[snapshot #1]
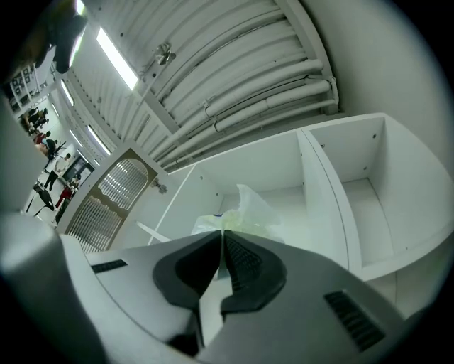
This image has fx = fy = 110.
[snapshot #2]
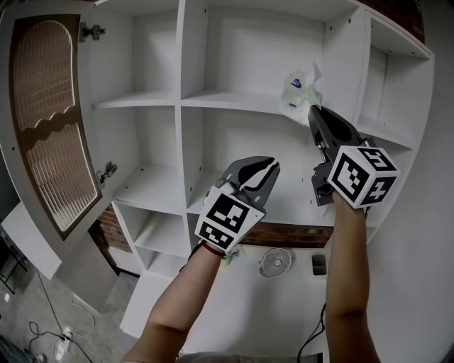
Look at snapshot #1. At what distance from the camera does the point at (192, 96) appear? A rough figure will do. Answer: approx. 109 cm
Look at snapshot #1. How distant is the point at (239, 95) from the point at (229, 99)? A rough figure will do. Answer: approx. 8 cm
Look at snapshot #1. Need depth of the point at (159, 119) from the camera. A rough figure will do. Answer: approx. 119 cm
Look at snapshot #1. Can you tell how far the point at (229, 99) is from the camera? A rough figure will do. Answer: approx. 71 cm
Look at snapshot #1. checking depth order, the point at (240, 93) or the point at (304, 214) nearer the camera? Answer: the point at (304, 214)
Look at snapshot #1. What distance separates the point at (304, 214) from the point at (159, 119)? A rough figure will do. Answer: approx. 171 cm
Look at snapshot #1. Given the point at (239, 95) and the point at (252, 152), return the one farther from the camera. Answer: the point at (239, 95)
